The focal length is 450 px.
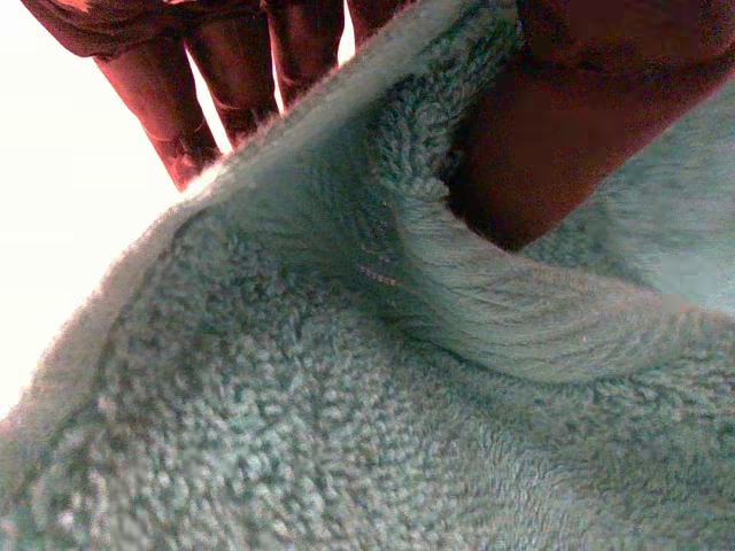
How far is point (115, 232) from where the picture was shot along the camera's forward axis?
0.60 meters

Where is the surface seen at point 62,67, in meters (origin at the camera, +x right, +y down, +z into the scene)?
(-0.368, -0.256, 0.538)

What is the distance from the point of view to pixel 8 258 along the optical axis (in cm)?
55.7

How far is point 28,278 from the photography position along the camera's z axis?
22.44 inches

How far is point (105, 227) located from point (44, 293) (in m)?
0.11

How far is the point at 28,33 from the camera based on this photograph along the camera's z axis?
0.52 m

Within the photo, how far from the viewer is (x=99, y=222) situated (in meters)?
0.59

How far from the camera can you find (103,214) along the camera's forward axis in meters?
0.59

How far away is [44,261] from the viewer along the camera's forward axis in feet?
1.88

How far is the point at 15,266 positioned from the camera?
0.56 m

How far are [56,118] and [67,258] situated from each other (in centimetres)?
17.4

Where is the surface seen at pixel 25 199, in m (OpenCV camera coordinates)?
(-0.423, -0.099, 0.551)
